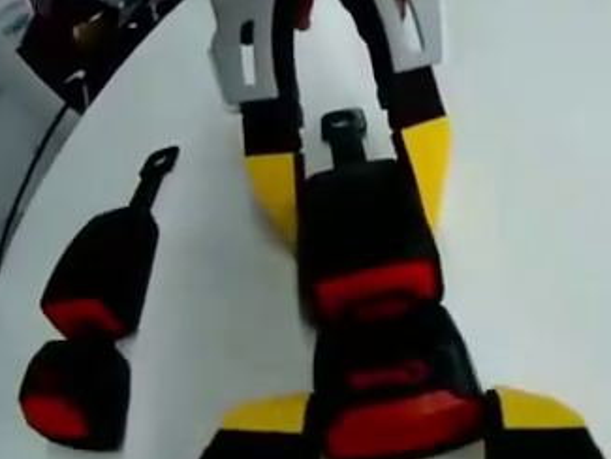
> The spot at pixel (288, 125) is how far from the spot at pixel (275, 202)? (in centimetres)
~3cm.
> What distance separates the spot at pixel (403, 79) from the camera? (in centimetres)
~15cm.
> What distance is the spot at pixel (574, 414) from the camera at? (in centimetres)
~7cm.
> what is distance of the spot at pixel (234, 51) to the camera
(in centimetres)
~15cm.
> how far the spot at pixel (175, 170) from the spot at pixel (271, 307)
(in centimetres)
~14cm.
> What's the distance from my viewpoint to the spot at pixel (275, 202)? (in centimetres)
~17cm.
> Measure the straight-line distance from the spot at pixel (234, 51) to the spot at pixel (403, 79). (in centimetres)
~7cm.
